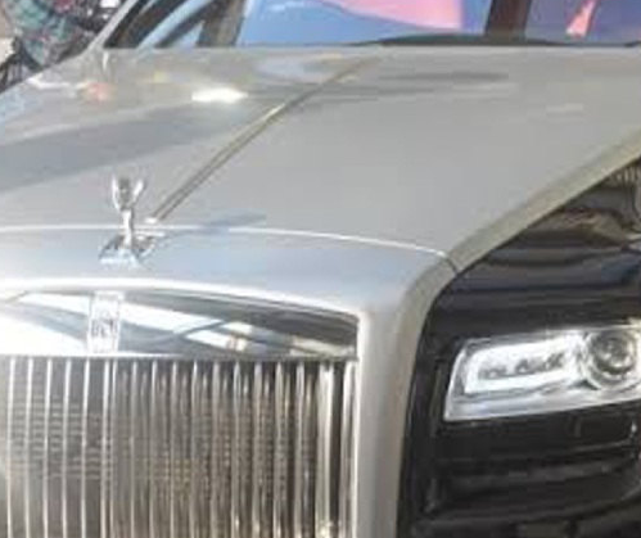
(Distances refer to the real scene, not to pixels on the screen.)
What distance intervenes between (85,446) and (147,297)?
25 centimetres

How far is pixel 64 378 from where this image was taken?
3.29 meters

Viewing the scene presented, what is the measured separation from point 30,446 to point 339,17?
1.99 meters

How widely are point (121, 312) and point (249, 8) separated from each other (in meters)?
2.05

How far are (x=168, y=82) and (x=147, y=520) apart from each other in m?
1.55

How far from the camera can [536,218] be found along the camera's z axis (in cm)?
350

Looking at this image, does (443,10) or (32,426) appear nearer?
(32,426)

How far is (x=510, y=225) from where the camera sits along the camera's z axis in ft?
11.3

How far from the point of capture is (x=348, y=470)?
125 inches

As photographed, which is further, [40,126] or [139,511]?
[40,126]

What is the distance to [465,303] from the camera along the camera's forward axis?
3.26 meters

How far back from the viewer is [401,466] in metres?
3.18

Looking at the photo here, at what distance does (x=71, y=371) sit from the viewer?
3289 mm

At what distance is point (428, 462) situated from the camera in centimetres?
320

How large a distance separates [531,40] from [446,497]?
1.88 metres

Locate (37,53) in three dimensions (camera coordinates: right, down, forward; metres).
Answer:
(-0.92, -0.70, 6.83)

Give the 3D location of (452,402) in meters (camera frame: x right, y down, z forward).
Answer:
(0.20, 0.21, 3.23)

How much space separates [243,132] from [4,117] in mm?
676

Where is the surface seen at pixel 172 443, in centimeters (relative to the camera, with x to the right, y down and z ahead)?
(-23, 27, 325)

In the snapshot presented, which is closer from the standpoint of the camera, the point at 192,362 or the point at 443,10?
the point at 192,362

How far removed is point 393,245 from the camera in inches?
131
